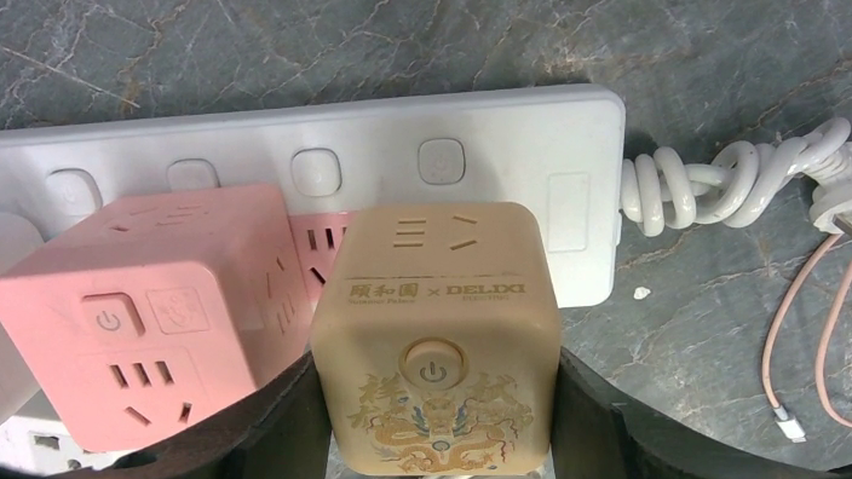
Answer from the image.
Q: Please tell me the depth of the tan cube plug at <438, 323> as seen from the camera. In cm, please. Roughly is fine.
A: The tan cube plug at <438, 323> has a depth from the camera of 11 cm.
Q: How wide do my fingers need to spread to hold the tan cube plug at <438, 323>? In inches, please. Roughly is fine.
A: Side to side, the width of the tan cube plug at <438, 323> is about 2 in.
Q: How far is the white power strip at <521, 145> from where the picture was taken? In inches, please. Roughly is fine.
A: The z-distance from the camera to the white power strip at <521, 145> is 7 in.
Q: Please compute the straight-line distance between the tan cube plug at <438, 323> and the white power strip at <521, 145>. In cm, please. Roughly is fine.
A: The distance of the tan cube plug at <438, 323> from the white power strip at <521, 145> is about 8 cm.
